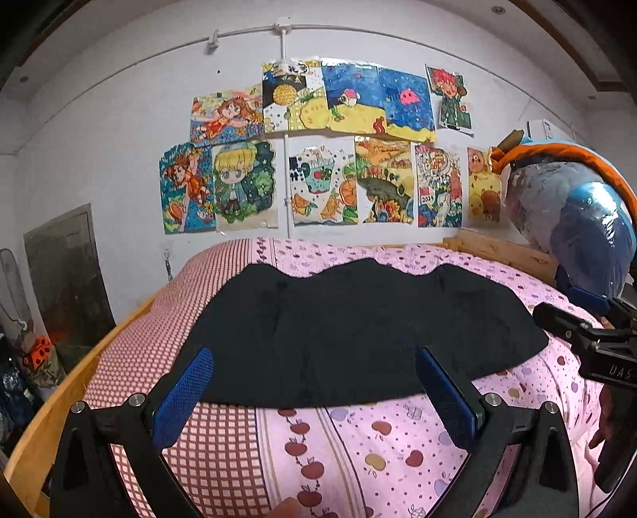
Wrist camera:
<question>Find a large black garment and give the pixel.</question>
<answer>x=350, y=330</answer>
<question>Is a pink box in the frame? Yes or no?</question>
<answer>No.</answer>
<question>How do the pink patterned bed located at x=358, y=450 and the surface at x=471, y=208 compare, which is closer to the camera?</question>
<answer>The pink patterned bed located at x=358, y=450.</answer>
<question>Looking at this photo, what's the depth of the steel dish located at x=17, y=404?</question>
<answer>Steel dish not found.</answer>
